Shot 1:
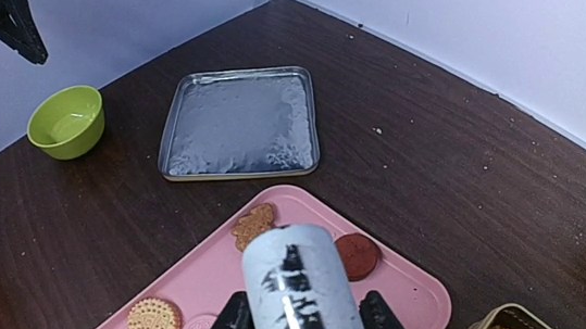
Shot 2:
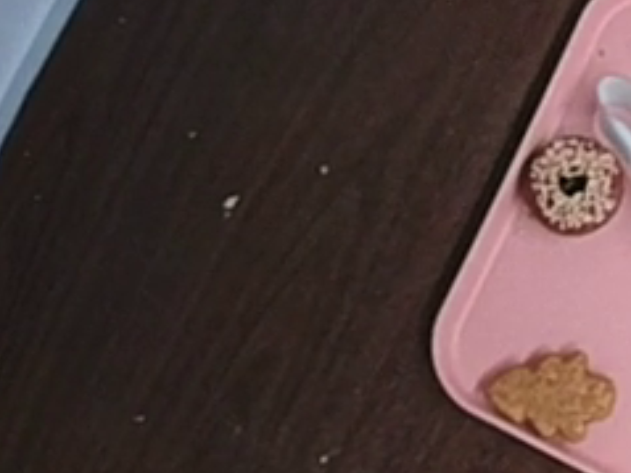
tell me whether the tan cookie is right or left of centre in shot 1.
left
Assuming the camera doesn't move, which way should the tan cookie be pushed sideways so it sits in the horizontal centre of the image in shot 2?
left
